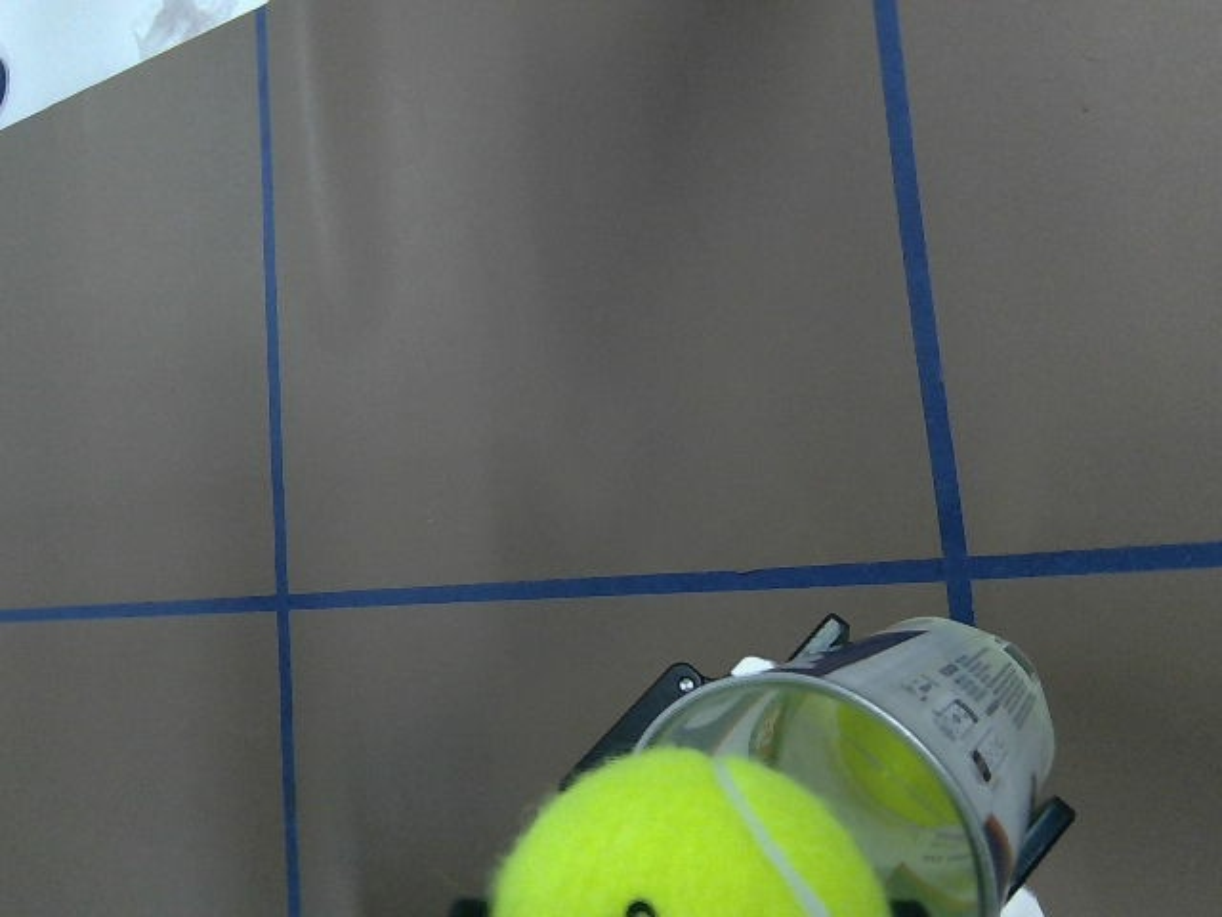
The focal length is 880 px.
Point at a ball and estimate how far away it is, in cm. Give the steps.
Location: (686, 847)
Edges: (524, 831), (846, 831)
Span in the image = 846 − 524 = 322 px
Real span ≈ 5.0 cm
Depth = focal length × real span ÷ span in the image = 880 × 5.0 ÷ 322 = 13.7 cm
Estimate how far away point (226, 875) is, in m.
0.569
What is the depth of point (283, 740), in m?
0.553
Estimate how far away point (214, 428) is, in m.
0.596
